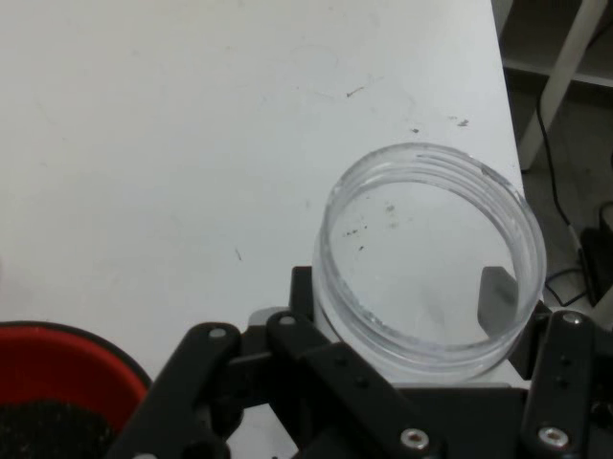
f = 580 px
Need depth of point column 44, row 357 from the camera. I need it in inches.
=> 11.3 inches
Which one is less deep in the scene, point column 96, row 256 or point column 293, row 140?
=> Point column 96, row 256
Tell which is farther away: point column 521, row 78 or point column 160, row 262.
=> Point column 521, row 78
